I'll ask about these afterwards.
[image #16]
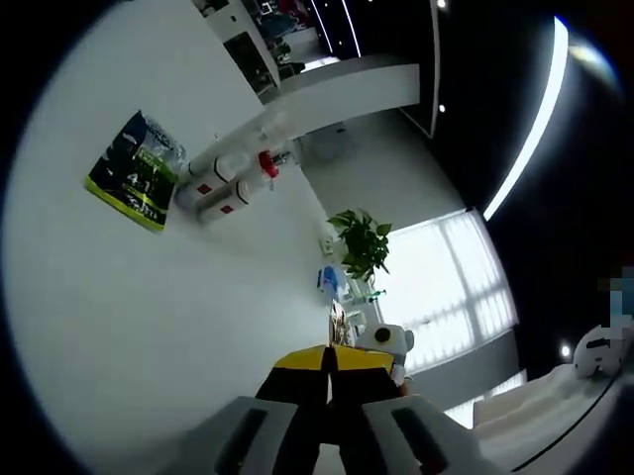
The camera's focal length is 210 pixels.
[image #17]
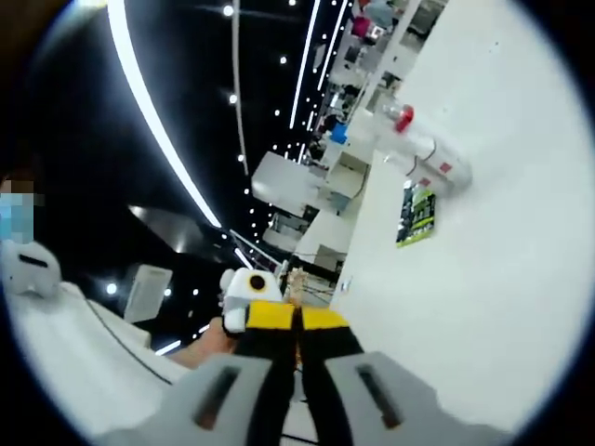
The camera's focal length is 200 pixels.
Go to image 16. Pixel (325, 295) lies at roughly 81.5 cm from the camera.
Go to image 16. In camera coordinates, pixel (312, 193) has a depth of 133.9 cm.
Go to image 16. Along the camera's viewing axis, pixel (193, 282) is 22.0 cm out.
